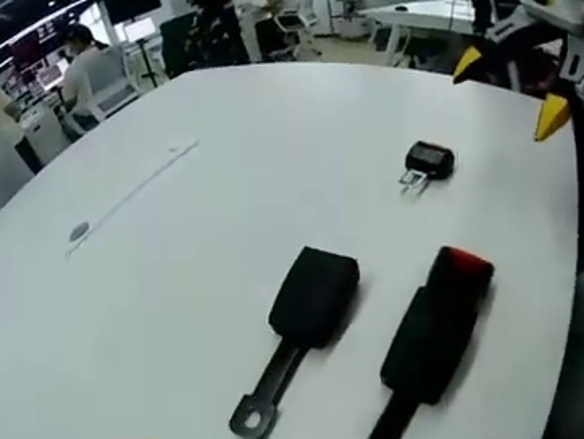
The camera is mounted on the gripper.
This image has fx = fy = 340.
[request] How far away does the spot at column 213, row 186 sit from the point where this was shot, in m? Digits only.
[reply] 0.454
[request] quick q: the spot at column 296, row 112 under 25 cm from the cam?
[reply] no
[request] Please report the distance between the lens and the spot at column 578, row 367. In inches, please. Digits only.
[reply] 7.4
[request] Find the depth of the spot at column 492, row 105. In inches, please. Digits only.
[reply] 20.8
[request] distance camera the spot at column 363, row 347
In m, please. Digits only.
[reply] 0.240
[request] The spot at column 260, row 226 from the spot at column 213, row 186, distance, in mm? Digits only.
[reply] 124
